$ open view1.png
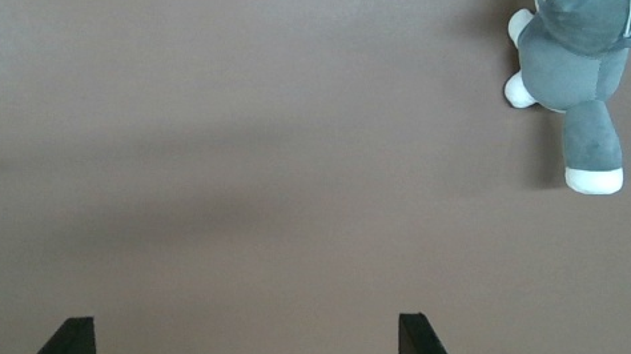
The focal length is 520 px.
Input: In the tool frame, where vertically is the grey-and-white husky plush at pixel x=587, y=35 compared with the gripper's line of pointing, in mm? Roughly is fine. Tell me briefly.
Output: I'd say 116 mm up.
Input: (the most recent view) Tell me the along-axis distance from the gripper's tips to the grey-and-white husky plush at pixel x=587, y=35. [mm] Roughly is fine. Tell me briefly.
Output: About 314 mm.
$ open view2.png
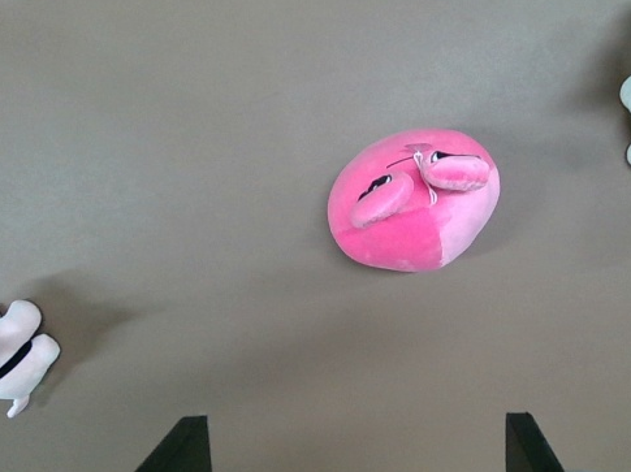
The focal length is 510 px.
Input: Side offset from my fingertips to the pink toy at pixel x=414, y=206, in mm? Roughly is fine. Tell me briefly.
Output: Roughly 35 mm right.
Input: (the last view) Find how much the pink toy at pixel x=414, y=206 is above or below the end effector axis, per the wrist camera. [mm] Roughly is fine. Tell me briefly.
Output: You need 56 mm up.
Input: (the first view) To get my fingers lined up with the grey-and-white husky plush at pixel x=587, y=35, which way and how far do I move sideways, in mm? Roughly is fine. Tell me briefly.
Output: 292 mm right.
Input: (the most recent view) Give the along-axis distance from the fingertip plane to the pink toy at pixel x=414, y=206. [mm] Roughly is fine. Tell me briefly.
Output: About 305 mm, forward only.
